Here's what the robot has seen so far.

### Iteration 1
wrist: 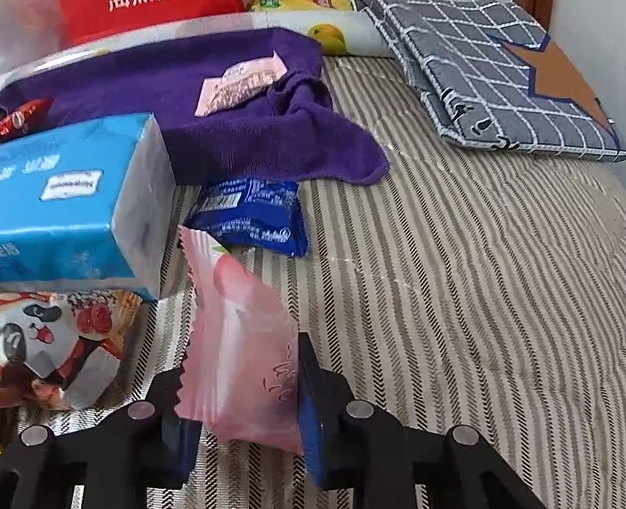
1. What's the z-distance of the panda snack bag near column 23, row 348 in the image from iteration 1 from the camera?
The depth is 81 mm.

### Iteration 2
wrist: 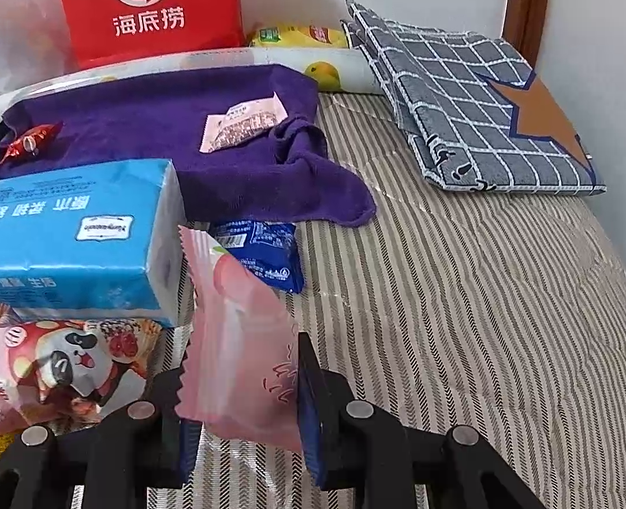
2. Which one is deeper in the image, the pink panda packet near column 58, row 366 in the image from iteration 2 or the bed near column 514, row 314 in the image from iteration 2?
The more distant is the bed.
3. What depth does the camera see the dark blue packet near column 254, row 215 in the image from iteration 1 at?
Maybe 166 mm.

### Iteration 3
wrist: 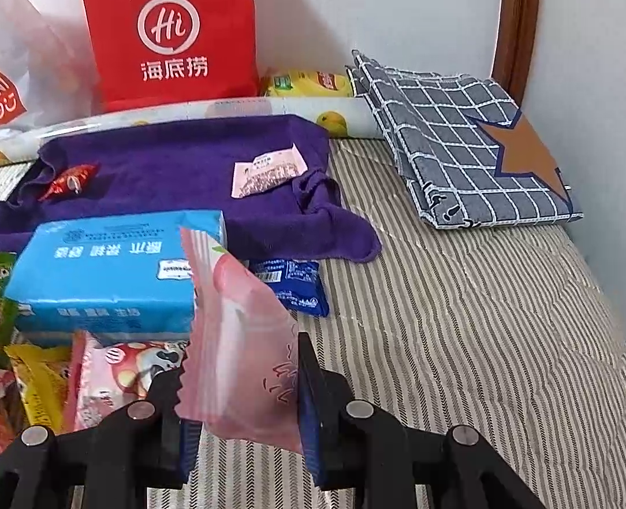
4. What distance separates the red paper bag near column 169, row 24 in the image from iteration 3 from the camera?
It's 360 mm away.
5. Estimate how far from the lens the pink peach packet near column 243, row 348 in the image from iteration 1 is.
Roughly 87 mm.
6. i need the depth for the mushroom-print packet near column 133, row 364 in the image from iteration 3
About 157 mm.
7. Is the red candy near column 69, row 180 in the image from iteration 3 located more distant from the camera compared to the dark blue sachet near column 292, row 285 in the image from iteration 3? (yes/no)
yes
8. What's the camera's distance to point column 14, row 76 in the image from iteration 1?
That's 277 mm.
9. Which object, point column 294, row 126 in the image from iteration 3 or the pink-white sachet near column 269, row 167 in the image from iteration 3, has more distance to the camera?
It's point column 294, row 126 in the image from iteration 3.
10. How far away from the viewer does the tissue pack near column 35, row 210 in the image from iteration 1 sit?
It's roughly 108 mm from the lens.
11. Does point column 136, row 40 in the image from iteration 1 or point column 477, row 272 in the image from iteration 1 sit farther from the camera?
Point column 136, row 40 in the image from iteration 1 is more distant.
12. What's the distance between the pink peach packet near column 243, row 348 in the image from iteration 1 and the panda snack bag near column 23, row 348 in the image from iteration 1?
Around 72 mm.
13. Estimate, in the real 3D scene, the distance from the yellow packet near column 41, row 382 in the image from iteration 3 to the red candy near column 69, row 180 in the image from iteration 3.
Close to 250 mm.
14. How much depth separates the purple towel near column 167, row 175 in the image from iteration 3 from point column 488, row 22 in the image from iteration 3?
138 mm.
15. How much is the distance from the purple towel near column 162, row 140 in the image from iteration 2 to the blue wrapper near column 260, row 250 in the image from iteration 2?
Looks like 175 mm.
